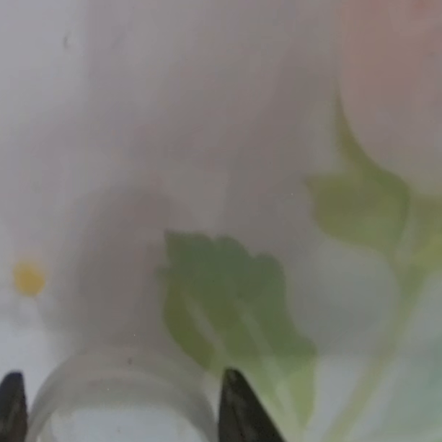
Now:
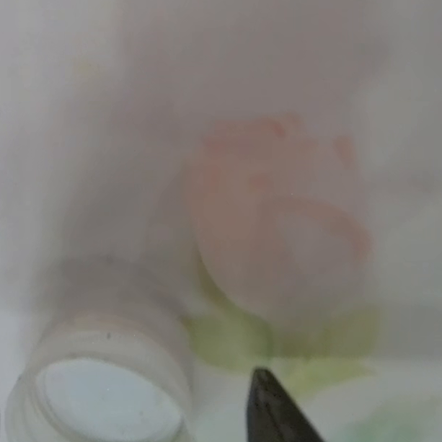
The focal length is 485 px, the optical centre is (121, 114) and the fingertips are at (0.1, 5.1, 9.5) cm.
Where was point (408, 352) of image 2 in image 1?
out of view
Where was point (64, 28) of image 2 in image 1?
out of view
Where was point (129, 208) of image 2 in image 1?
[264, 39]
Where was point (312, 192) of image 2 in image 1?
out of view
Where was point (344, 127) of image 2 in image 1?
out of view
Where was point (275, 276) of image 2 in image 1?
[424, 124]
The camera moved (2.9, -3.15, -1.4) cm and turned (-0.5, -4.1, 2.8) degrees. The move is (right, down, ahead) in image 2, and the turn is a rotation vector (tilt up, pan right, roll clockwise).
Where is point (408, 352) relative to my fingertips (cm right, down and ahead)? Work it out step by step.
Same point in image 1: out of view, so can't triangulate
Estimated depth ≈ 9.6 cm
Right of the camera ≈ 5.7 cm
Down from the camera ≈ 4.4 cm
From the fingertips = (right, down, depth) - fingertips = (5.7, 4.4, 9.6) - (0.1, 5.1, 9.5) = (5.6, -0.7, 0.1) cm
Would closing now pinch that exact spot? no
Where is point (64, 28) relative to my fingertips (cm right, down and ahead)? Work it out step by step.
Same point in image 1: out of view, so can't triangulate
Estimated depth ≈ 8.8 cm
Right of the camera ≈ -1.0 cm
Down from the camera ≈ -1.4 cm
From the fingertips = (right, down, depth) - fingertips = (-1.0, -1.4, 8.8) - (0.1, 5.1, 9.5) = (-1.1, -6.5, -0.7) cm
Would closing now pinch that exact spot? no
